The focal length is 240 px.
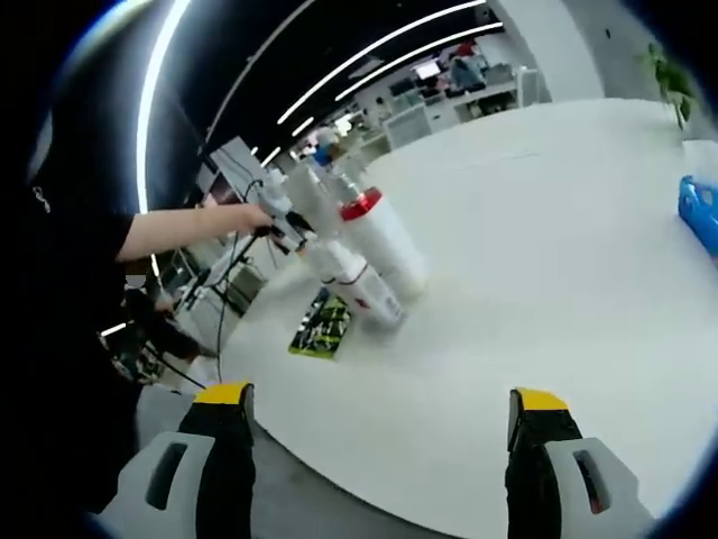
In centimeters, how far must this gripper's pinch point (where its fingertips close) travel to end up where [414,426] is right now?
7.6

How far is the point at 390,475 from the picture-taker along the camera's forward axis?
13.8cm

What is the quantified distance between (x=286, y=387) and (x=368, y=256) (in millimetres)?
207

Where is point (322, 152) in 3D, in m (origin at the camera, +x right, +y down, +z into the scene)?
(-0.672, -1.666, 2.743)

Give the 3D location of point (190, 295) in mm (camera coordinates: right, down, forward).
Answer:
(-1114, 103, 1117)

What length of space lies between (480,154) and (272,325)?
0.609m

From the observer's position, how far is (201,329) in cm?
142.8

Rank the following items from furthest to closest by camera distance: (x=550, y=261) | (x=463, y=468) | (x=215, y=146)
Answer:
(x=215, y=146) > (x=550, y=261) > (x=463, y=468)

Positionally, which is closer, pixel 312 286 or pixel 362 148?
pixel 312 286

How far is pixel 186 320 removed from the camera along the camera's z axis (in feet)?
4.460

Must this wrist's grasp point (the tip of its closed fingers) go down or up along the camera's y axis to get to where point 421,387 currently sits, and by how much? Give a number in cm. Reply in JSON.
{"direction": "down", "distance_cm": 3.9}

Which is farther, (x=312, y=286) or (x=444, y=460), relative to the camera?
(x=312, y=286)

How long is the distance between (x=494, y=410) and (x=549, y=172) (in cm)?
36.9

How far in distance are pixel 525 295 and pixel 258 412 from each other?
1.191ft

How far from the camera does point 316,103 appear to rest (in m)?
3.961

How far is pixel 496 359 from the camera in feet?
0.540

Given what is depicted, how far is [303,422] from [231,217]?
0.360 metres

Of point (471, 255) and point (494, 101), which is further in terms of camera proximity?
point (494, 101)

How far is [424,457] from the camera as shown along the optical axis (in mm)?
138

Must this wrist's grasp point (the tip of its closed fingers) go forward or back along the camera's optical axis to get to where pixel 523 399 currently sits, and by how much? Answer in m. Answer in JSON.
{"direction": "back", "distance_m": 0.050}

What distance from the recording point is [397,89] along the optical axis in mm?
3791

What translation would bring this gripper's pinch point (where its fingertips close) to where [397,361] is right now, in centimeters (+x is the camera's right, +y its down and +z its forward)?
(1.2, 2.5, 9.4)

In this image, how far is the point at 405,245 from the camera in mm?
238

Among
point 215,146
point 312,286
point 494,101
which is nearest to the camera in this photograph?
point 312,286

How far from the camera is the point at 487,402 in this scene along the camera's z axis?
14.5 centimetres

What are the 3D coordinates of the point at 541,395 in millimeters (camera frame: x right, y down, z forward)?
(74, 52, 76)

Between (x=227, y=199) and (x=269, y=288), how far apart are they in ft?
1.267
